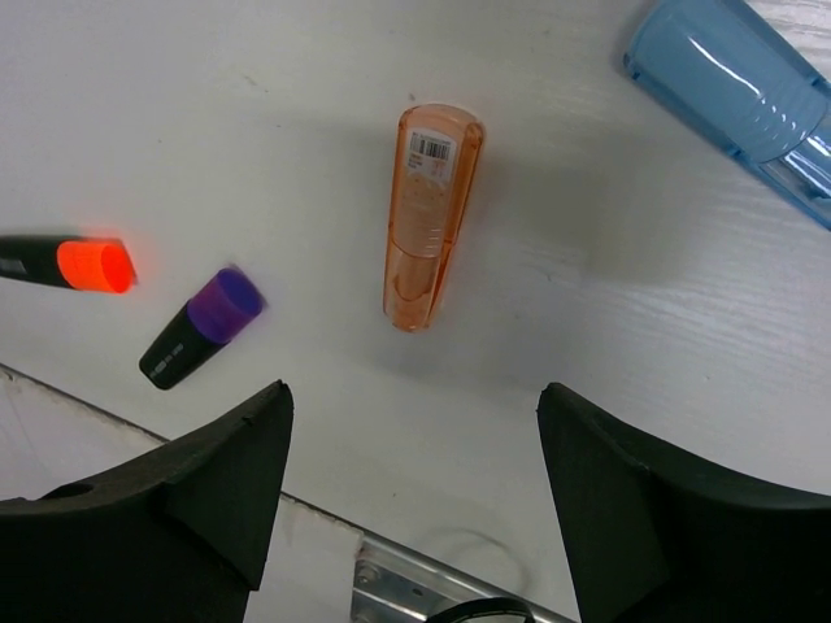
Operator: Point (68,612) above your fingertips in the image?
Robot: No.
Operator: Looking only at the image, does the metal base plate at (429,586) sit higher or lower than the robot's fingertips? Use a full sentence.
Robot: In the image, the metal base plate at (429,586) appears lower than the robot's fingertips.
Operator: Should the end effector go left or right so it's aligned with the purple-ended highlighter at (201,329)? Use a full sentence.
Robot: Horizontally, the purple-ended highlighter at (201,329) is offset from the gripper to the left.
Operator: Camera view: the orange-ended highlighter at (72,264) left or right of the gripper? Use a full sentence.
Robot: Relative to my fingers, the orange-ended highlighter at (72,264) is on my left.
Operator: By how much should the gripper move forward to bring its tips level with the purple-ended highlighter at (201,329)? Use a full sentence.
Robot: Along the gripper's pointing direction, the purple-ended highlighter at (201,329) lies ahead of the fingertips by 7.2 cm.
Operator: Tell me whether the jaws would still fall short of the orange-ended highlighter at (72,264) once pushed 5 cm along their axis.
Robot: Yes
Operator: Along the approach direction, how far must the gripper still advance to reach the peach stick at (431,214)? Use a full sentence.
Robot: Looking down the gripper's axis, the fingertips are behind the peach stick at (431,214) by 5.7 cm.
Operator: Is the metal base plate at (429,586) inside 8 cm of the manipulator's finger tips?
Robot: No
